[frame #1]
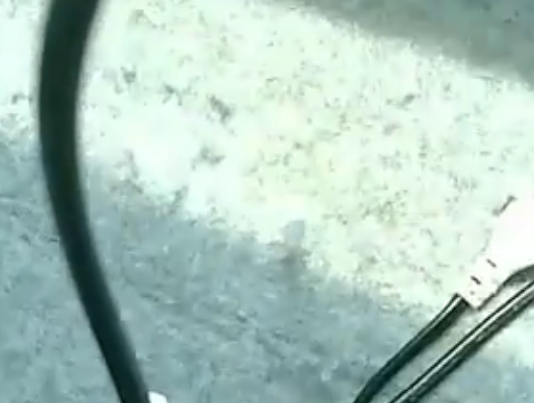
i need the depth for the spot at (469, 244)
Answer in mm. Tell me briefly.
The depth of the spot at (469, 244) is 286 millimetres.
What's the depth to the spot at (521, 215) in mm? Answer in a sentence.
The spot at (521, 215) has a depth from the camera of 280 millimetres.
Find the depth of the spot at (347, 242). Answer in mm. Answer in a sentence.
In this image, the depth of the spot at (347, 242) is roughly 287 millimetres.
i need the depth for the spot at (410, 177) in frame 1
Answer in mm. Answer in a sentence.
The camera is separated from the spot at (410, 177) in frame 1 by 293 millimetres.
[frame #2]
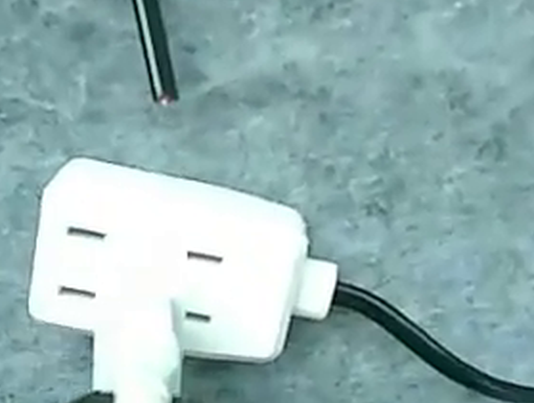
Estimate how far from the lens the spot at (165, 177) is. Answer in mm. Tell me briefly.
The spot at (165, 177) is at a depth of 161 millimetres.
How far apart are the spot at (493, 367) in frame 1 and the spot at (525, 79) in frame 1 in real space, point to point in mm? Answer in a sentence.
The distance separating the spot at (493, 367) in frame 1 and the spot at (525, 79) in frame 1 is roughly 97 millimetres.
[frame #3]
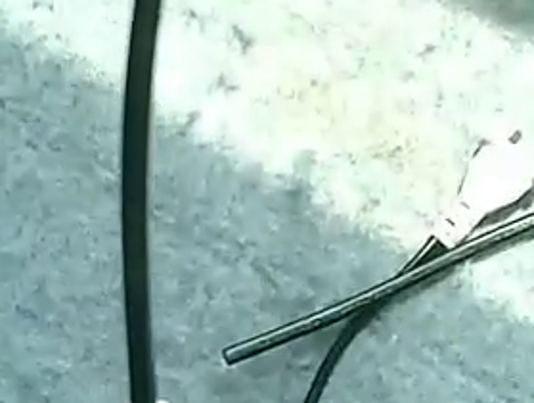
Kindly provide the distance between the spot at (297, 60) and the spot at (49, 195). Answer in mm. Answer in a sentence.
A straight line from the spot at (297, 60) to the spot at (49, 195) would be 96 millimetres long.
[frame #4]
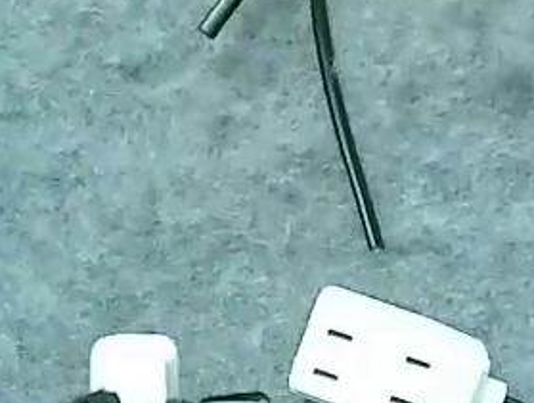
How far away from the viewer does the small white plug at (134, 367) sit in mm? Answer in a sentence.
Seen from the camera, the small white plug at (134, 367) lies at a depth of 150 millimetres.
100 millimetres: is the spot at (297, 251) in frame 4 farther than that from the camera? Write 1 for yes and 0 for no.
1
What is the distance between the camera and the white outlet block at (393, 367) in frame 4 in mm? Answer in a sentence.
Seen from the camera, the white outlet block at (393, 367) in frame 4 lies at a depth of 230 millimetres.
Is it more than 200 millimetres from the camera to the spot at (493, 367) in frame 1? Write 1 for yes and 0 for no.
1
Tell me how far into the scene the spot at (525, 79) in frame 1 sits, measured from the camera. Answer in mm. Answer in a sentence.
The z-distance from the camera to the spot at (525, 79) in frame 1 is 301 millimetres.
